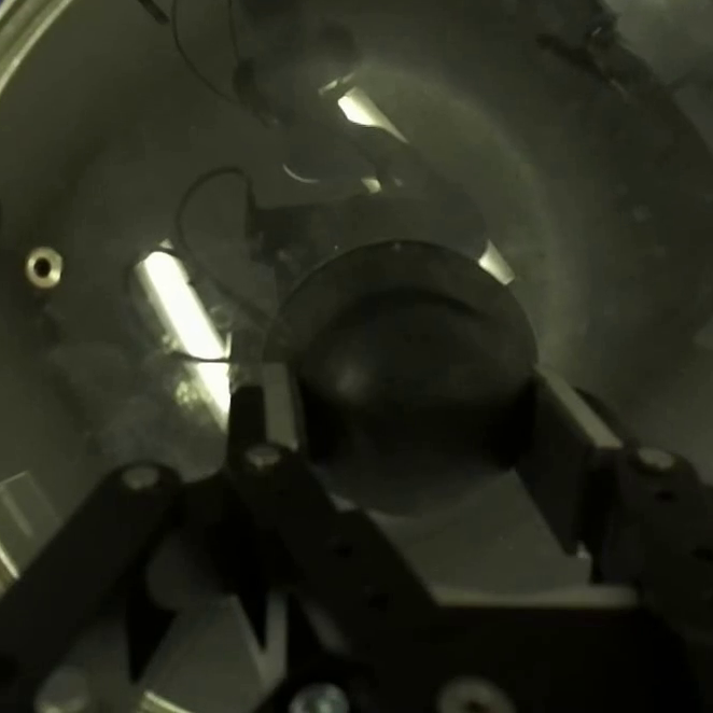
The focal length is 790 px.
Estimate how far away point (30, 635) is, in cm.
8.8
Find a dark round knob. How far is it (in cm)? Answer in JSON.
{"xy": [413, 326], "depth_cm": 15.4}
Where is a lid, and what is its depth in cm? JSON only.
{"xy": [170, 175], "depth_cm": 20.8}
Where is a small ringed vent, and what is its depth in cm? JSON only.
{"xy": [42, 267], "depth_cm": 21.2}
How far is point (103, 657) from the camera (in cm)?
9.1
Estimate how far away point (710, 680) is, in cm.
7.5
